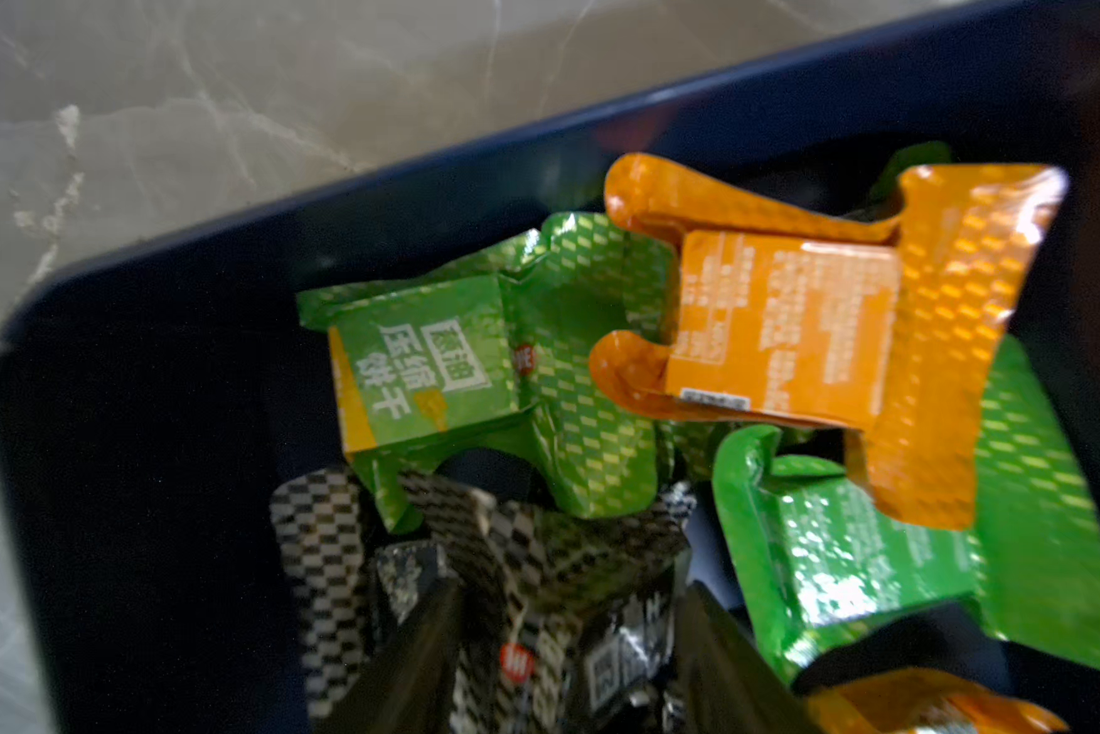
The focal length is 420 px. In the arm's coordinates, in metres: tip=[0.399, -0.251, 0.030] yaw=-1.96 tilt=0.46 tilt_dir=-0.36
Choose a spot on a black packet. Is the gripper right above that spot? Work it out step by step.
Black packet: pixel (541, 560)
Going straight down, the gripper lands at: (560, 603)
Offset right in the image ≈ -0.003 m
Offset up in the image ≈ 0.016 m
Image right, in the arm's axes = (cos(yaw), sin(yaw)) = (cos(-1.96), sin(-1.96)) = (-0.379, -0.925)
Image up, in the arm's axes = (-sin(yaw), cos(yaw)) = (0.925, -0.379)
Move = offset right · image right + offset up · image up = -0.003 · (-0.379, -0.925) + 0.016 · (0.925, -0.379) = (0.016, -0.003) m
Target = tip + move = (0.399, -0.251) + (0.016, -0.003) = (0.415, -0.254) m
Distance to move = √(0.016² + (-0.003)²) = 0.016 m
Lined up (within 0.02 m)? 0.016 < 0.02, so yes
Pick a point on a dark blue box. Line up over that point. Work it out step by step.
Dark blue box: pixel (149, 390)
Going straight down, the gripper lands at: (560, 603)
Offset right in the image ≈ -0.085 m
Offset up in the image ≈ 0.045 m
Image right, in the arm's axes = (cos(yaw), sin(yaw)) = (cos(-1.96), sin(-1.96)) = (-0.379, -0.925)
Image up, in the arm's axes = (-sin(yaw), cos(yaw)) = (0.925, -0.379)
Move = offset right · image right + offset up · image up = -0.085 · (-0.379, -0.925) + 0.045 · (0.925, -0.379) = (0.074, 0.062) m
Target = tip + move = (0.399, -0.251) + (0.074, 0.062) = (0.473, -0.189) m
Distance to move = √(0.074² + 0.062²) = 0.097 m
Lined up to begin with (within 0.02 m)? 0.097 ≥ 0.02, so no
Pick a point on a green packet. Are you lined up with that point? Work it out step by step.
Green packet: pixel (425, 366)
Going straight down, the gripper lands at: (560, 603)
Offset right in the image ≈ -0.030 m
Offset up in the image ≈ 0.050 m
Image right, in the arm's axes = (cos(yaw), sin(yaw)) = (cos(-1.96), sin(-1.96)) = (-0.379, -0.925)
Image up, in the arm's axes = (-sin(yaw), cos(yaw)) = (0.925, -0.379)
Move = offset right · image right + offset up · image up = -0.030 · (-0.379, -0.925) + 0.050 · (0.925, -0.379) = (0.058, 0.009) m
Target = tip + move = (0.399, -0.251) + (0.058, 0.009) = (0.457, -0.242) m
Distance to move = √(0.058² + 0.009²) = 0.059 m
Lined up (within 0.02 m)? 0.059 ≥ 0.02, so no
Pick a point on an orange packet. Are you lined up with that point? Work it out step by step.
Orange packet: pixel (803, 313)
Going straight down, the gripper lands at: (560, 603)
Offset right in the image ≈ 0.047 m
Offset up in the image ≈ 0.060 m
Image right, in the arm's axes = (cos(yaw), sin(yaw)) = (cos(-1.96), sin(-1.96)) = (-0.379, -0.925)
Image up, in the arm's axes = (-sin(yaw), cos(yaw)) = (0.925, -0.379)
Move = offset right · image right + offset up · image up = 0.047 · (-0.379, -0.925) + 0.060 · (0.925, -0.379) = (0.038, -0.066) m
Target = tip + move = (0.399, -0.251) + (0.038, -0.066) = (0.437, -0.317) m
Distance to move = √(0.038² + (-0.066)²) = 0.076 m
Lined up (within 0.02 m)? 0.076 ≥ 0.02, so no
